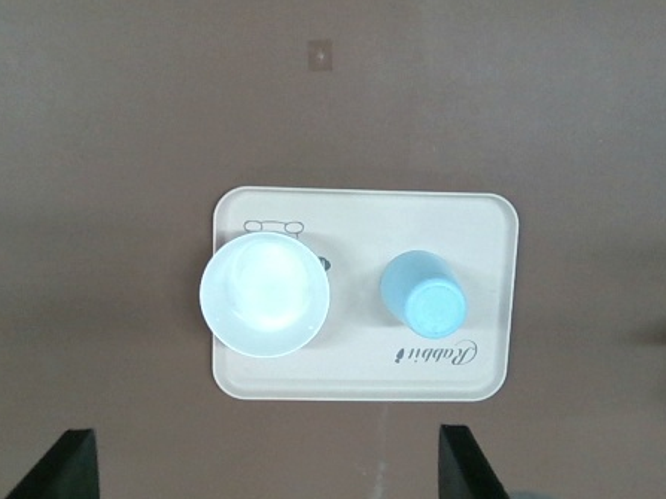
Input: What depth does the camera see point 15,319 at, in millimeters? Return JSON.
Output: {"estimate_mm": 574}
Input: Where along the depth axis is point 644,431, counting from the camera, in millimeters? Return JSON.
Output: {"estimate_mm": 656}
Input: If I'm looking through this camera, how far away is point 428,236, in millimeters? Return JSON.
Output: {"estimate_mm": 594}
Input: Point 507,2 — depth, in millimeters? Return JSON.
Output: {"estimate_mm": 556}
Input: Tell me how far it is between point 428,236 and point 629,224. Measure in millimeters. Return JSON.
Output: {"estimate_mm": 212}
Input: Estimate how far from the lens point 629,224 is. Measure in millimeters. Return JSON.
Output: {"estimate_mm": 610}
